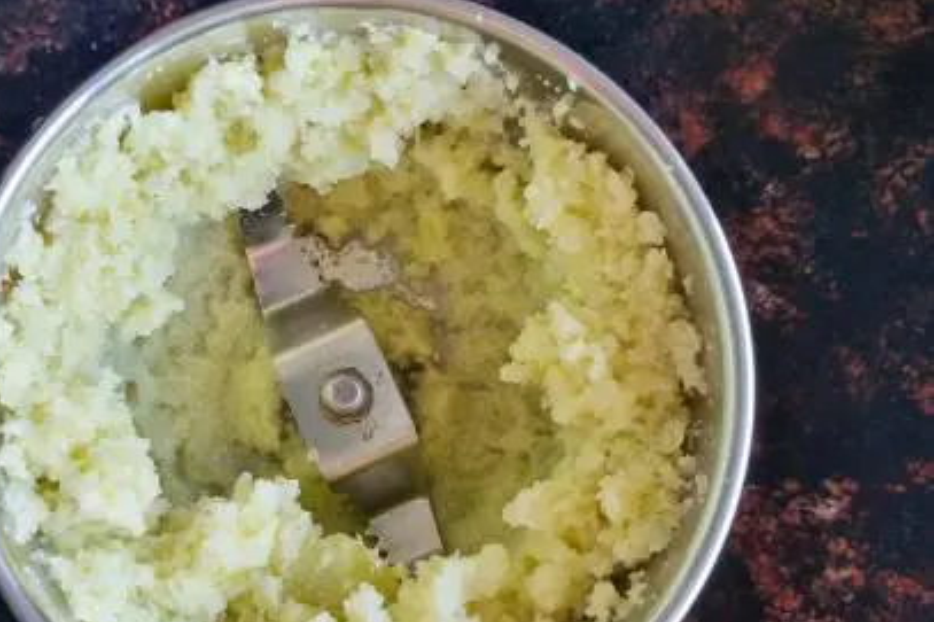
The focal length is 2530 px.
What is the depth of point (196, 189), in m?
0.389
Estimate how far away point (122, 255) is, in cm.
38.3
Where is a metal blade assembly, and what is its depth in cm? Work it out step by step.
Position in the image: (340, 386)
Edge pixels: (258, 212), (418, 556)
Span in the image = √((418 - 258)² + (556 - 212)²) = 379 px
True span ≈ 6.0 cm
Depth = focal length · true span / span in the image = 2530 · 6.0 / 379 = 40.1 cm
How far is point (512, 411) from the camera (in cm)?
39.7
